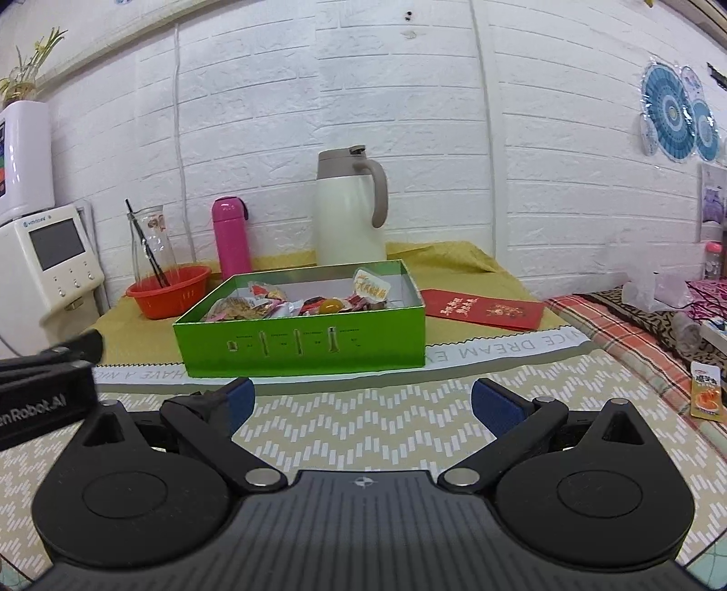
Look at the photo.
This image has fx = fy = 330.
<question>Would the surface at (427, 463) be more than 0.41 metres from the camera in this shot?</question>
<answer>Nope.</answer>
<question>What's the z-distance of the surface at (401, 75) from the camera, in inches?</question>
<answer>The depth is 23.3 inches.</answer>
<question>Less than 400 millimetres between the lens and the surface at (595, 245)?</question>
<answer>Nope.</answer>
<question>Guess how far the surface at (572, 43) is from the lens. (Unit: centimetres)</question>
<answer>The camera is 55.0 centimetres from the surface at (572, 43).</answer>
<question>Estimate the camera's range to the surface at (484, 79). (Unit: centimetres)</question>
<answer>59.2 centimetres or so.</answer>
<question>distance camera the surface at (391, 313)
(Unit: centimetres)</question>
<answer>Approximately 33.3 centimetres.</answer>
